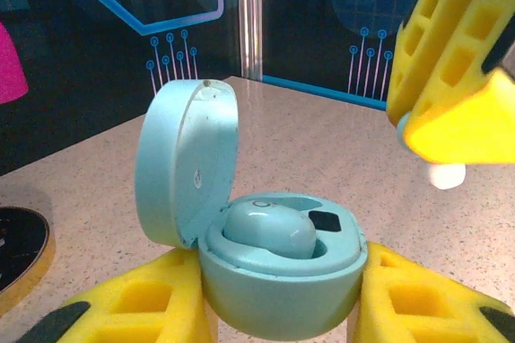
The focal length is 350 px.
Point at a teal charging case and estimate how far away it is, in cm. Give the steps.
Location: (272, 296)
Edge pixels: (145, 118), (339, 322)
Apparent span = √((339 − 145)² + (322 − 118)²) = 282 px
Physical span ≈ 5.6 cm
Distance from the camera = focal length × physical span ÷ apparent span = 350 × 5.6 ÷ 282 = 7.0 cm
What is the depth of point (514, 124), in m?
0.081
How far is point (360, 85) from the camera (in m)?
0.749
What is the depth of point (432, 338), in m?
0.055
